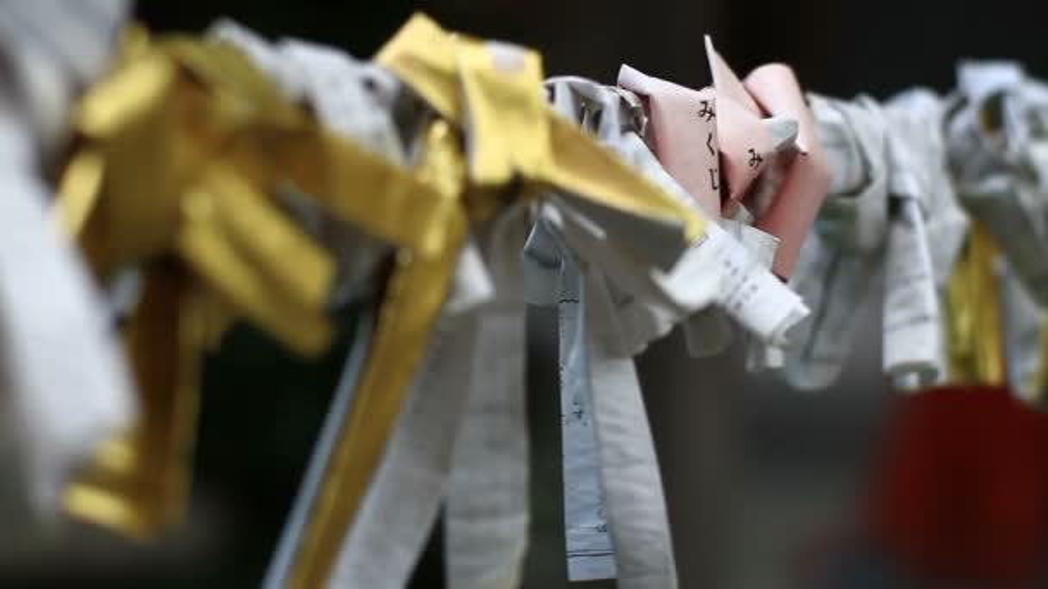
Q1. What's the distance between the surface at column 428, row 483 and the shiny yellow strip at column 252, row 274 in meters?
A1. About 0.073 m.

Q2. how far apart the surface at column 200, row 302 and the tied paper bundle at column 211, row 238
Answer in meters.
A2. About 0.019 m.

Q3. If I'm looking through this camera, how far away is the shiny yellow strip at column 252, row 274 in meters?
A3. About 0.335 m.

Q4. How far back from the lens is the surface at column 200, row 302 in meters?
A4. About 0.350 m.

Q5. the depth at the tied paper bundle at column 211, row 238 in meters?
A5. About 0.334 m.

